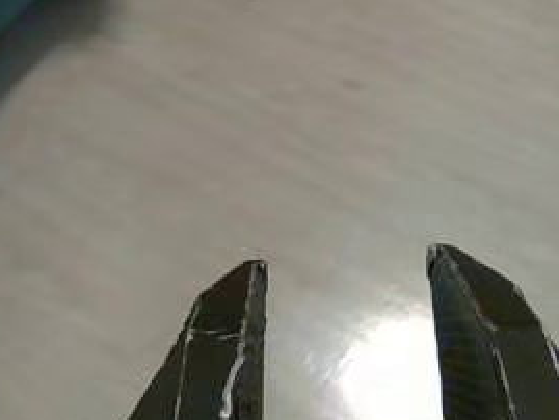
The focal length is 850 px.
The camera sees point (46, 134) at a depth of 95.8 cm.
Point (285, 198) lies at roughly 90.1 cm from the camera.
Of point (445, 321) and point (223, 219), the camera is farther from point (223, 219).
